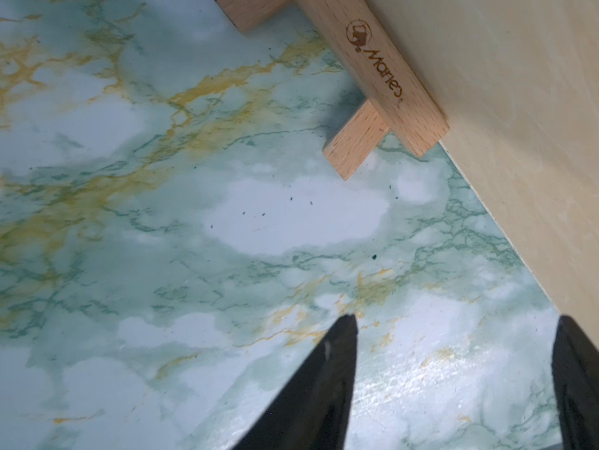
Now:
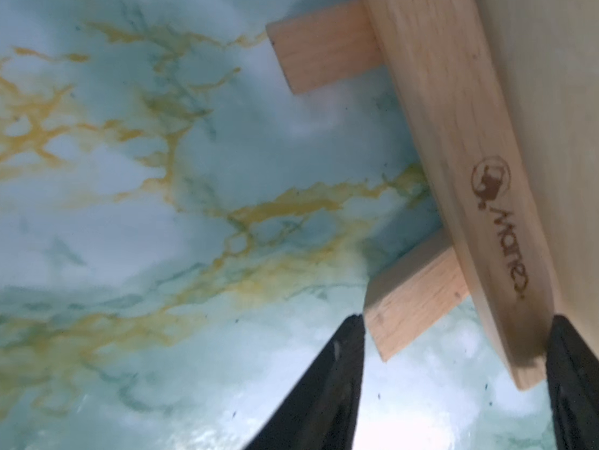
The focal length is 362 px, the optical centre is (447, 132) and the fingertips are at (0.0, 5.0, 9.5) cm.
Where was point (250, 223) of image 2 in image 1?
[184, 103]
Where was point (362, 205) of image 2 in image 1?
[261, 78]
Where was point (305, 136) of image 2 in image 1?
[205, 39]
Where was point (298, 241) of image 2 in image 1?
[222, 109]
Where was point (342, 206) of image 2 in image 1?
[246, 82]
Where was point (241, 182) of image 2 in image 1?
[169, 78]
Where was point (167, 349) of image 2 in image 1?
[153, 191]
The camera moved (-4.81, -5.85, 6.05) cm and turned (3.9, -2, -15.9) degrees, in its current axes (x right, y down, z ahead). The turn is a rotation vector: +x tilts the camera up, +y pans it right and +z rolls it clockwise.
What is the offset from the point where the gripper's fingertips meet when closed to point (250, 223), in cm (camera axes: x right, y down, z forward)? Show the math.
Match in image 1: (184, 103)
Lens distortion: small
Without the rotation = (184, 103) rotated by (-3.9, 2, 15.9) degrees = (219, 61)
Disparity in y = 61 - 223 = -162 px
Pixels from centre = 61 - 132 = -71 px
Depth = (focal length · move down - pixels from centre · move ahead) / disparity = (362 · (-5.85) - (-71) · 6.05) / (-162) = (-2117.7 - (-429.55)) / (-162) = -1688.15 / (-162) = 10.4 cm
Right of the camera ≈ -5.7 cm
Down from the camera ≈ 2.4 cm
From the fingertips = (right, down, depth) - fingertips = (-5.7, 2.4, 10.4) - (0.0, 5.0, 9.5) = (-5.7, -2.6, 0.9) cm
Between the fingers? no
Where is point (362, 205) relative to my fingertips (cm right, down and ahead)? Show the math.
Match in image 1: (261, 78)
Lens distortion: small
Without the rotation = (261, 78) rotated by (-3.9, 2, 15.9) degrees = (296, 58)
Disparity in y = 58 - 205 = -147 px
Pixels from centre = 58 - 132 = -74 px
Depth = (focal length · move down - pixels from centre · move ahead) / disparity = (362 · (-5.85) - (-74) · 6.05) / (-147) = (-2117.7 - (-447.7)) / (-147) = -1670 / (-147) = 11.4 cm
Right of the camera = (x - centre x) · depth / focal length = (362 - 447) · 11.4 / 362 = -2.7 cm
Down from the camera = (y - centre y) · depth / focal length = (205 - 132) · 11.4 / 362 = 2.3 cm
From the fingertips = (right, down, depth) - fingertips = (-2.7, 2.3, 11.4) - (0.0, 5.0, 9.5) = (-2.7, -2.7, 1.9) cm
Between the fingers? no
